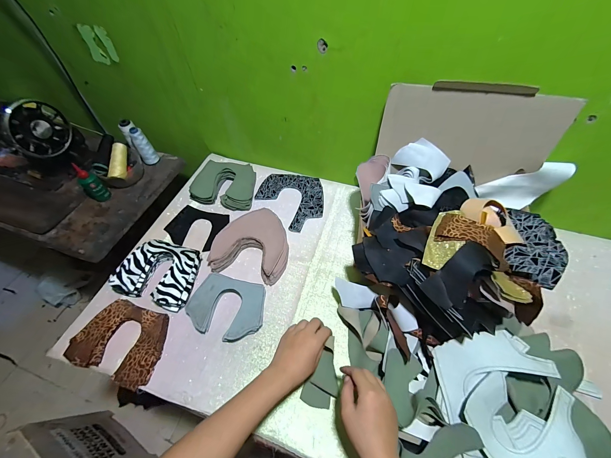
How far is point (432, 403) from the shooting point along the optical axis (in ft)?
1.341

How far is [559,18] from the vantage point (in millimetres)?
397

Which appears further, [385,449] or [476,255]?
[476,255]

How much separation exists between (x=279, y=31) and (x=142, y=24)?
0.330 metres

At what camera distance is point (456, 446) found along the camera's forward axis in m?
0.397

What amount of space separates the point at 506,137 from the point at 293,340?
0.540 meters

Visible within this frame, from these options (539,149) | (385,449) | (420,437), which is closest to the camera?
(385,449)

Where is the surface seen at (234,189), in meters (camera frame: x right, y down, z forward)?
(-0.191, -0.105, 0.703)

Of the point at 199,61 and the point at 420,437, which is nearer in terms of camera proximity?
the point at 420,437

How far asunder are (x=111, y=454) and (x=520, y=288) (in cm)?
120.8

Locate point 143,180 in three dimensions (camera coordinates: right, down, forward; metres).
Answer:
(-0.474, -0.141, 0.771)

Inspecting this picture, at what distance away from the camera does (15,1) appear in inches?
22.91

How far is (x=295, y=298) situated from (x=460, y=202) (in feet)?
1.256

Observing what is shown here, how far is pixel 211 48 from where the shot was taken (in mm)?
564

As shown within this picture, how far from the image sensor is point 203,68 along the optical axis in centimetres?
61.0

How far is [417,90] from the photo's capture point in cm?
48.2

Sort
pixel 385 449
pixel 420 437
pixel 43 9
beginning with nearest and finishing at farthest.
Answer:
pixel 385 449, pixel 420 437, pixel 43 9

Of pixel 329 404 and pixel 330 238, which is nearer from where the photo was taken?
pixel 329 404

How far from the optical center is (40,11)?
593 mm

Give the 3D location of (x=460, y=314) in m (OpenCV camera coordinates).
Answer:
(0.241, 0.134, 0.411)

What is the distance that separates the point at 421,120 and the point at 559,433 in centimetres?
55.9

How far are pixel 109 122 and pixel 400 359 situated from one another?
1.013 meters

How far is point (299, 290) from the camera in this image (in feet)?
1.892
